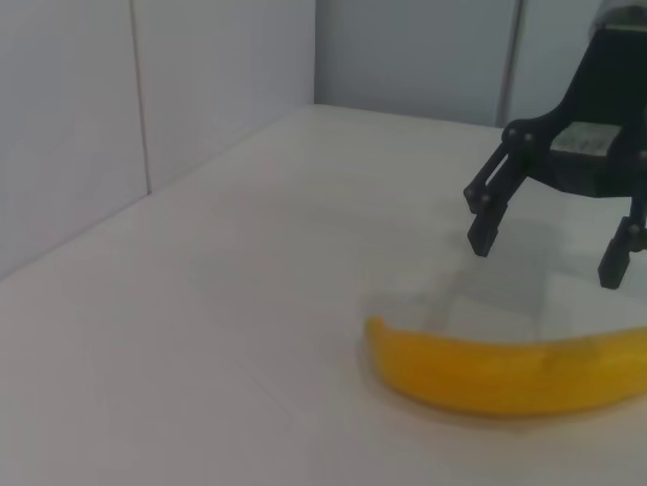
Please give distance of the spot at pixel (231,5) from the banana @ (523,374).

18.7 in

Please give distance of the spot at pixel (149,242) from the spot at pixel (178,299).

3.7 in

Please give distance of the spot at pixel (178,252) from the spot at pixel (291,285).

4.0 in

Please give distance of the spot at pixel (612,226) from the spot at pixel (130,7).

16.5 in

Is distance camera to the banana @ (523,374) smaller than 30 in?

yep

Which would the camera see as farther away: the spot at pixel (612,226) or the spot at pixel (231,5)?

the spot at pixel (231,5)

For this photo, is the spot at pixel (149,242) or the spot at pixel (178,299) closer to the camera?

the spot at pixel (178,299)

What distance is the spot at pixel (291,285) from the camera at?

20.2 in

